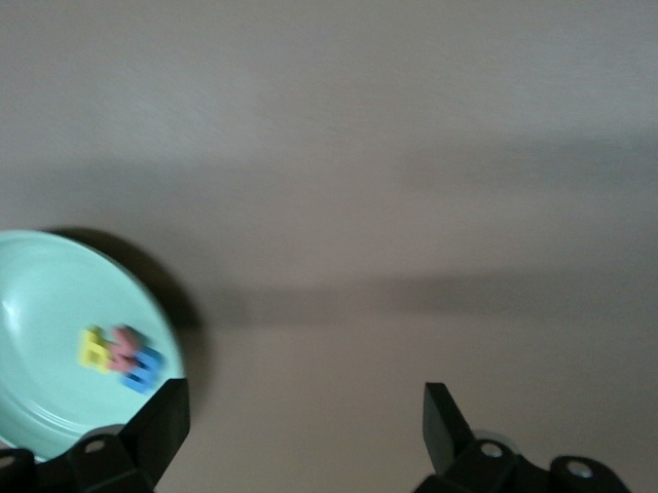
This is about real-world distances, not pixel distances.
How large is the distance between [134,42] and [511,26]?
0.233 metres

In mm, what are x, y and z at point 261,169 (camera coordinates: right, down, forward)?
(-47, -54, 268)

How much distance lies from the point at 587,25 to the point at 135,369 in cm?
38.0

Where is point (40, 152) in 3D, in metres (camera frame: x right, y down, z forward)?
(-0.209, -0.071, 0.282)

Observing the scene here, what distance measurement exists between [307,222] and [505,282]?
140mm

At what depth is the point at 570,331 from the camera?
0.894 ft

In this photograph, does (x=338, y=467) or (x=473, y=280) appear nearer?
(x=473, y=280)

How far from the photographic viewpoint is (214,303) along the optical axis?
0.977ft

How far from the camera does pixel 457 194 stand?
0.257m

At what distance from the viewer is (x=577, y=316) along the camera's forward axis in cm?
26.9

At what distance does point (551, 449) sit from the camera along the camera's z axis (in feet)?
0.980

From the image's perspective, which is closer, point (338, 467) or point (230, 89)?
point (230, 89)

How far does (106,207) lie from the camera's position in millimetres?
288

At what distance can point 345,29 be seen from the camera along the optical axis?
239 mm

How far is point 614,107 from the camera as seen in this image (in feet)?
0.766

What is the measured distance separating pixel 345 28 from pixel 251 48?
6.0cm

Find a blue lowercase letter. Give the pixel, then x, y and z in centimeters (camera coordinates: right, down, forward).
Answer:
(147, 367), at (-14.3, 9.0, 30.7)

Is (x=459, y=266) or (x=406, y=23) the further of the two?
(x=459, y=266)
